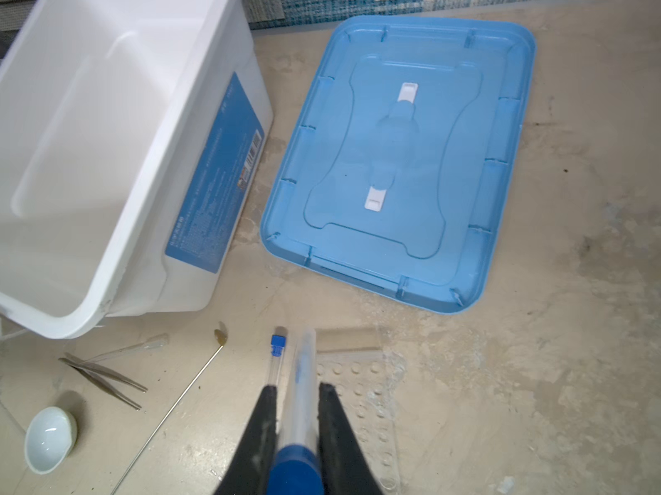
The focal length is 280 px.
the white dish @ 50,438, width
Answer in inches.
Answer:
Around 2.4 inches
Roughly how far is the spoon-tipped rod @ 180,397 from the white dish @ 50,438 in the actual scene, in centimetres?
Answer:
Around 17.6 centimetres
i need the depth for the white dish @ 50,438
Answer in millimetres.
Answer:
Around 343 millimetres
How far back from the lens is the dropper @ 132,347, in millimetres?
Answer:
Around 360 millimetres
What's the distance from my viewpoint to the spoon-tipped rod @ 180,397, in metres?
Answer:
Around 0.326 metres
